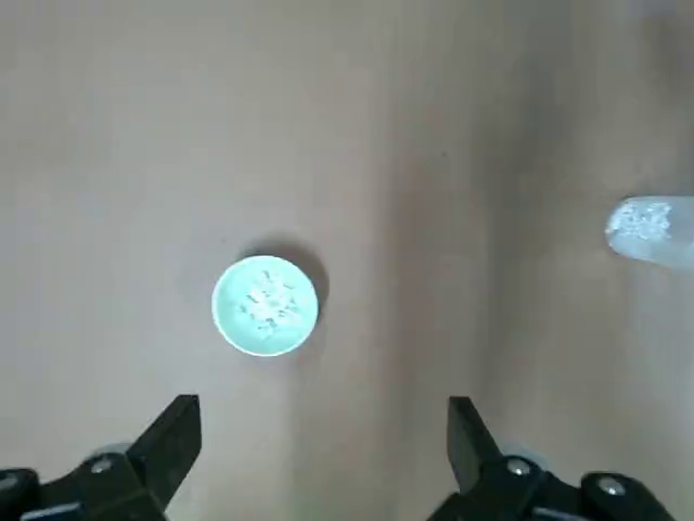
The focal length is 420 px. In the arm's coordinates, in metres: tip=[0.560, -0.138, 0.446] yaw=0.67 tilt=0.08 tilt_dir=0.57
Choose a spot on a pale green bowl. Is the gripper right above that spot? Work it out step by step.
Pale green bowl: at (264, 297)
Going straight down, the gripper lands at: (322, 260)
Gap right in the picture ≈ -0.080 m
Gap up in the picture ≈ -0.050 m
Picture right, in the arm's axes = (cos(yaw), sin(yaw)) = (cos(0.67), sin(0.67)) = (0.784, 0.621)
Picture up, in the arm's axes = (-sin(yaw), cos(yaw)) = (-0.621, 0.784)
Move = gap right × picture right + gap up × picture up = -0.080 × (0.784, 0.621) + (-0.050) × (-0.621, 0.784) = (-0.032, -0.089) m
Goal = tip + move = (0.560, -0.138) + (-0.032, -0.089) = (0.528, -0.227) m
Distance to move = √((-0.032)² + (-0.089)²) = 0.095 m
Lined up (within 0.02 m)? 0.095 ≥ 0.02, so no
